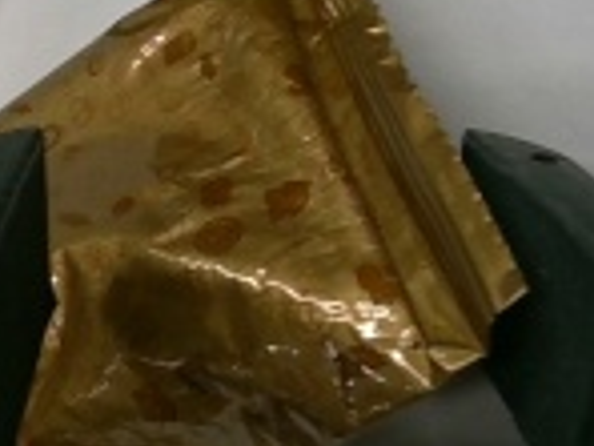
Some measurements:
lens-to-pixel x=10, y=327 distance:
8.3 cm.
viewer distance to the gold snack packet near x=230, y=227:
9.7 cm.
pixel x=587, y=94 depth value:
12.9 cm.
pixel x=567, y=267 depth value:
8.2 cm.
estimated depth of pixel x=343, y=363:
8.8 cm.
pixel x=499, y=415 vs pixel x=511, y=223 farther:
Pixel x=499, y=415.
